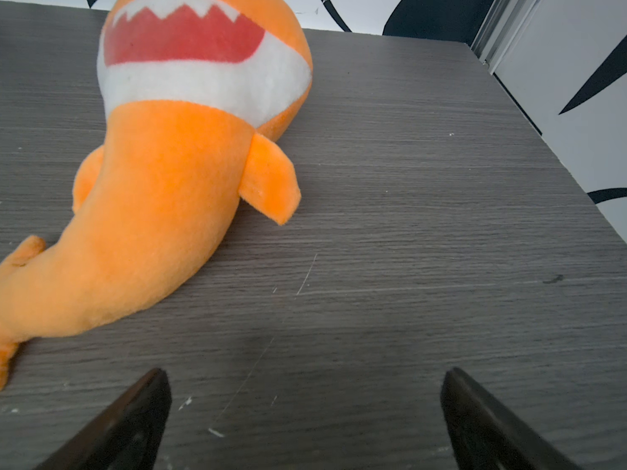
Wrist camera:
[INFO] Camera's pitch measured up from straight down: 35°
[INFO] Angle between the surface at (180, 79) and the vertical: 55°
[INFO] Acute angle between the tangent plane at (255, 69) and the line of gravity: 38°
